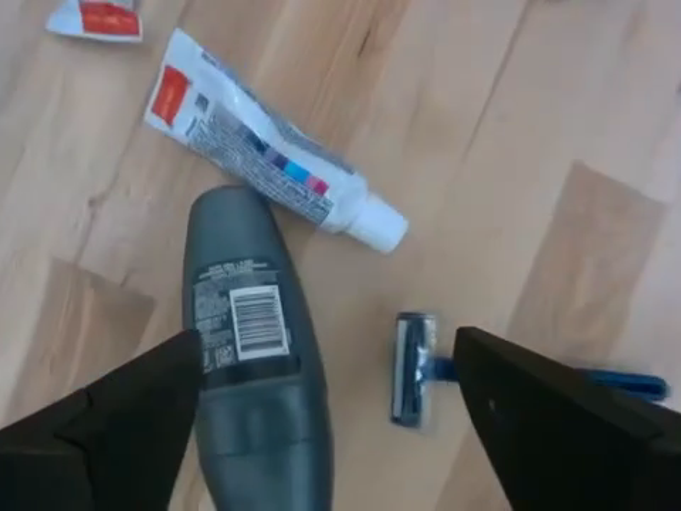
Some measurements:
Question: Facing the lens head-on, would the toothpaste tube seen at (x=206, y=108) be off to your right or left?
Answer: Right

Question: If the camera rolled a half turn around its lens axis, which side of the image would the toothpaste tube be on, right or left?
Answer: Right

